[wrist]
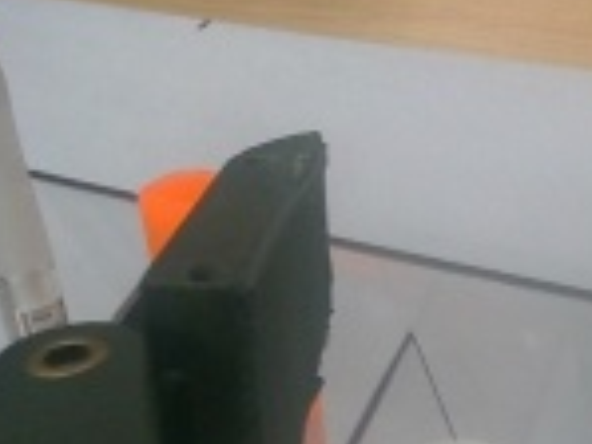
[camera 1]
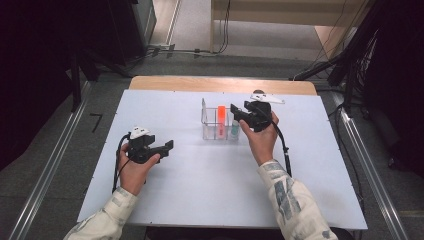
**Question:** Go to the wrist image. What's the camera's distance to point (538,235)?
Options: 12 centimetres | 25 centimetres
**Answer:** 25 centimetres

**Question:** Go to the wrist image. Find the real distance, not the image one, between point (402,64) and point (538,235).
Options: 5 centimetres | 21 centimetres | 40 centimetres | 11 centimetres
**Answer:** 11 centimetres

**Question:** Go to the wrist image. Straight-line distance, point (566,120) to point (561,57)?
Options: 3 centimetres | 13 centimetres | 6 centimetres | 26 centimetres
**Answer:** 6 centimetres

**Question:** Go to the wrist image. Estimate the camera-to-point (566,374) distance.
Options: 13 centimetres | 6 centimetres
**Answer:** 13 centimetres

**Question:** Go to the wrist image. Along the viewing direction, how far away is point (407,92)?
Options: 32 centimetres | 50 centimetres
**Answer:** 32 centimetres

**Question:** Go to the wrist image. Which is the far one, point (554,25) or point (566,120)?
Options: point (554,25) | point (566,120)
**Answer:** point (554,25)

